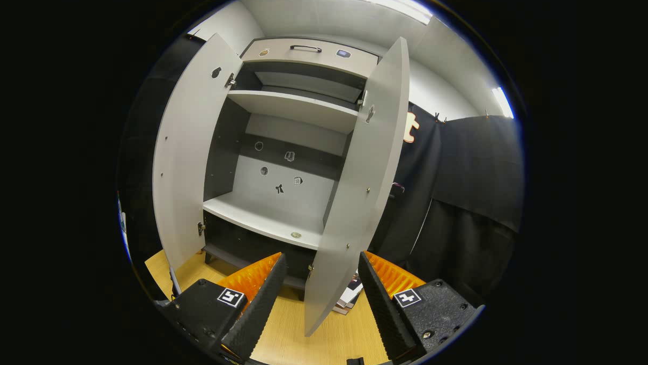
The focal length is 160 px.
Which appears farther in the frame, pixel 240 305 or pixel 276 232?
pixel 276 232

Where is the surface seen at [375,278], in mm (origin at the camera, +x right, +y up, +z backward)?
(39, -76, -92)

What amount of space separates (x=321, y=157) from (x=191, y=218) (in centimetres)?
57.3

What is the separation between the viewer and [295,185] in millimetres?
684

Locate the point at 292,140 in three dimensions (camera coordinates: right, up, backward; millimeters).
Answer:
(-131, 204, -657)

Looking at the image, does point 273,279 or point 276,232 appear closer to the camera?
point 273,279

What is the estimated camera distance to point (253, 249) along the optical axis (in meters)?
0.55

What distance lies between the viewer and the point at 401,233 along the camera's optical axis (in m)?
1.07

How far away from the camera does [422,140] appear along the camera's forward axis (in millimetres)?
996

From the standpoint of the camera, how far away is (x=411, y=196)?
1.04 m

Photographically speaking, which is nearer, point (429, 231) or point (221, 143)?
point (221, 143)

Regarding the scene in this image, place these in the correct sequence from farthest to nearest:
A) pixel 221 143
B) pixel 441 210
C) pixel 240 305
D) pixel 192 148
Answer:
pixel 441 210
pixel 221 143
pixel 192 148
pixel 240 305

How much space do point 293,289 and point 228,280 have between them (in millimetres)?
606

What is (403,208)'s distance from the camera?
1046 millimetres

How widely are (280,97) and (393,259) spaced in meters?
1.39

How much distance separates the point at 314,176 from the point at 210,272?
0.67 meters

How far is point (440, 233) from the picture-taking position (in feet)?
2.87

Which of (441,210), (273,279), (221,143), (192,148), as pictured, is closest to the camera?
(273,279)

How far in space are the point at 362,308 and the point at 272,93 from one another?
3.177 ft

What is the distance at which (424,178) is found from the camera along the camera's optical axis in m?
1.03

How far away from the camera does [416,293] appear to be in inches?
2.33

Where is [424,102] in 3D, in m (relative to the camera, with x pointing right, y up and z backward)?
(0.842, 0.802, -0.963)

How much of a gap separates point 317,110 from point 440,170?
1.08 m
